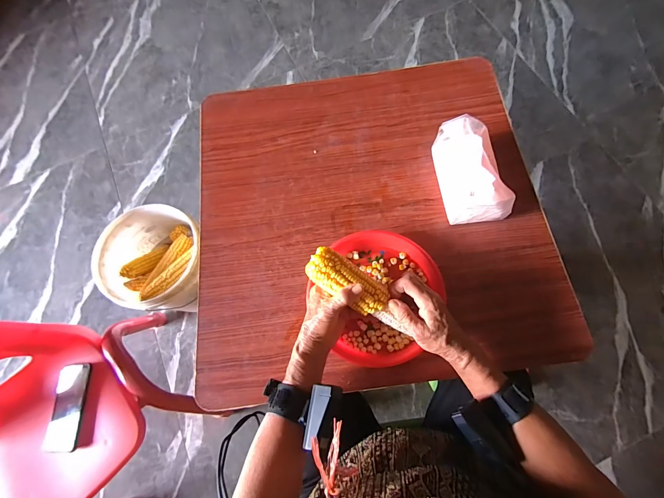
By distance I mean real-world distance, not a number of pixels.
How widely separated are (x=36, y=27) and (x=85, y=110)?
0.582 meters

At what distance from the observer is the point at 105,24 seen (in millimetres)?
1444

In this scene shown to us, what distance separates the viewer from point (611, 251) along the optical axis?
991mm

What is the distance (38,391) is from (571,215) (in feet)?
5.037

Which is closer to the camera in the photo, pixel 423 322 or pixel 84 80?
pixel 423 322

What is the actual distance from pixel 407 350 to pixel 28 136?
1.535 meters

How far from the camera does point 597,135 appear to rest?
1.181 metres

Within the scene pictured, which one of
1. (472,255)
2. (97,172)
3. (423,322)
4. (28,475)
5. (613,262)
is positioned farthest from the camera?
(97,172)

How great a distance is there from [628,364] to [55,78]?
2281mm

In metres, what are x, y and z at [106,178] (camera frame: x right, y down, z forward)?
(-0.796, -0.249, 1.147)

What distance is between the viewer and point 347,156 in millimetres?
586

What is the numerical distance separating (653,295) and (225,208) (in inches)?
51.37

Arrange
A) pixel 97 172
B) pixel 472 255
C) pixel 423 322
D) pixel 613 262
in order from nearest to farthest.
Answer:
pixel 423 322
pixel 472 255
pixel 613 262
pixel 97 172

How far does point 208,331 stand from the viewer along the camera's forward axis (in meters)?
0.492

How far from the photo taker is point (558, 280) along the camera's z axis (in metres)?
0.473

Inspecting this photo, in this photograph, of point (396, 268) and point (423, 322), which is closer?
point (423, 322)

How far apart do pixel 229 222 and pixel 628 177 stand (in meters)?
1.414

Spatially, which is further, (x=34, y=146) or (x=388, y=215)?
(x=34, y=146)

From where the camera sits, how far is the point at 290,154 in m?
0.598

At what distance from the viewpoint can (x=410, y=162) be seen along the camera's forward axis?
1.876ft

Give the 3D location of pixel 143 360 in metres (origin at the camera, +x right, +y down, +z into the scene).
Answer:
(-0.529, 0.316, 0.902)

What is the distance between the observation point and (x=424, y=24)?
136.3cm

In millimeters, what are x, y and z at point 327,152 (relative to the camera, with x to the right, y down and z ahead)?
(-7, -181, 592)
